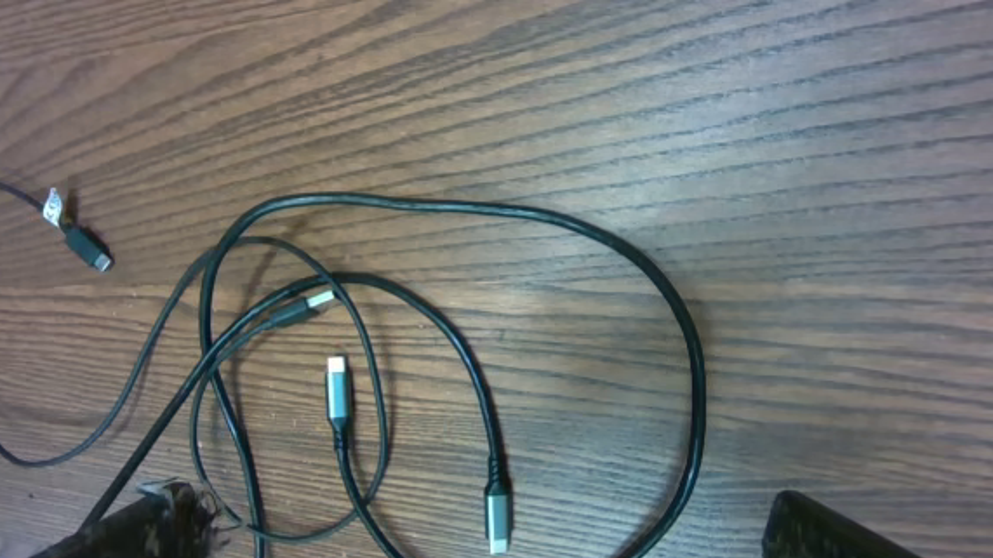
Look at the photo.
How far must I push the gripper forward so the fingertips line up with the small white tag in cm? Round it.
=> 22
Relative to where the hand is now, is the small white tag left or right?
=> left
